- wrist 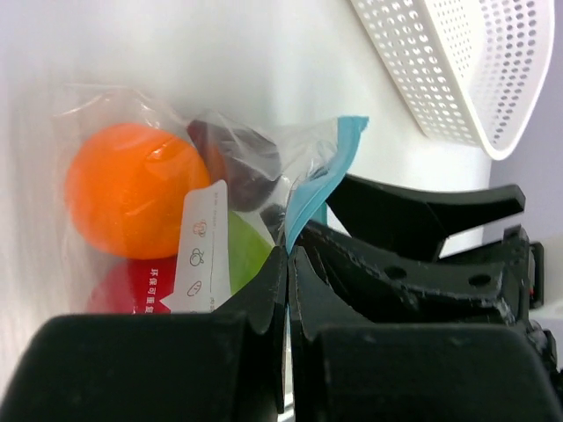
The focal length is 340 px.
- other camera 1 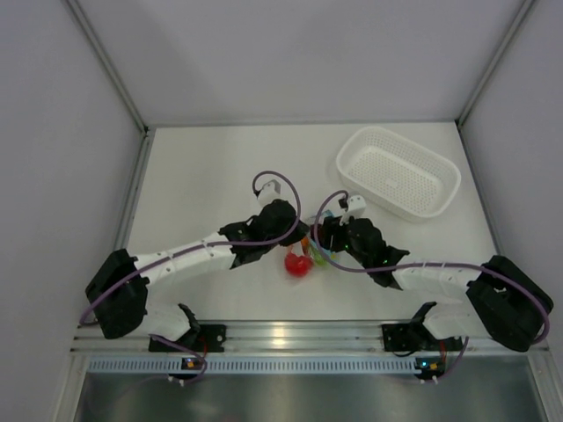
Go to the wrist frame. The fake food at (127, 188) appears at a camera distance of 18.3 centimeters.
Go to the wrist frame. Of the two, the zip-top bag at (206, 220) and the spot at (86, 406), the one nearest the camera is the spot at (86, 406).
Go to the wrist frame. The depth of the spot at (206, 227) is 17.6 centimeters.
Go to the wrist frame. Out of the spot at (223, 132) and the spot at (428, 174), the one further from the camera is the spot at (428, 174).
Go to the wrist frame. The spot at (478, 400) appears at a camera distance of 2.9 centimeters.
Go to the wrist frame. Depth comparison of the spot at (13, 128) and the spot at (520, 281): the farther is the spot at (13, 128).
